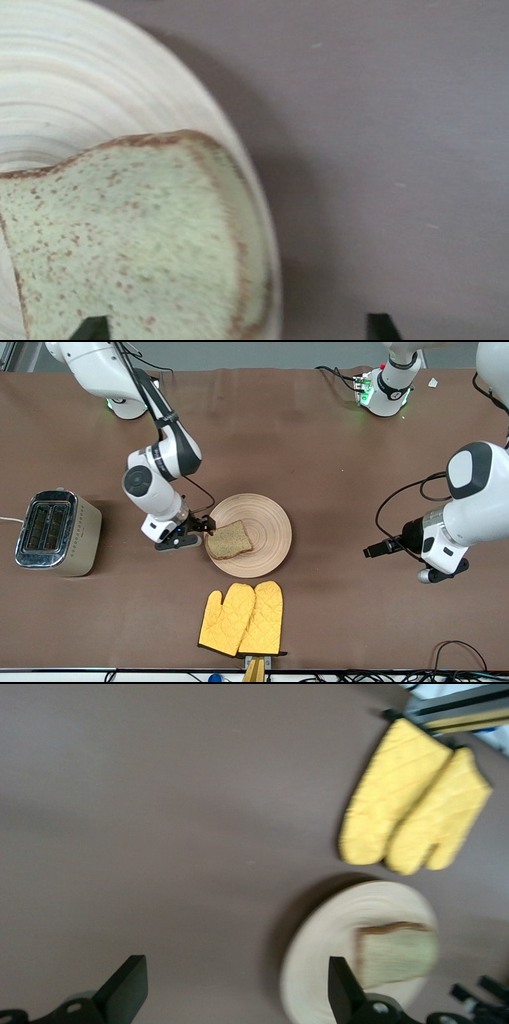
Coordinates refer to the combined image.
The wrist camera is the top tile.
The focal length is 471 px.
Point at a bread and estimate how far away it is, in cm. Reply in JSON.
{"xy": [132, 252], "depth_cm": 20.6}
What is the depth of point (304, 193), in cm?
23.9
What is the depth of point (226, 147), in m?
0.22
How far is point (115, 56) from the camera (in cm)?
22.7
